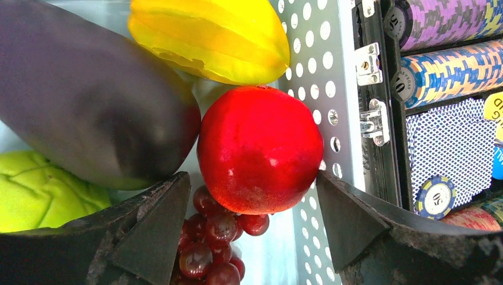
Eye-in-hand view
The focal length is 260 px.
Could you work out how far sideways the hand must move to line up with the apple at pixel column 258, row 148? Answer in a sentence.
In the left-right direction, the apple at pixel column 258, row 148 is displaced from the claw by 0.3 centimetres right.
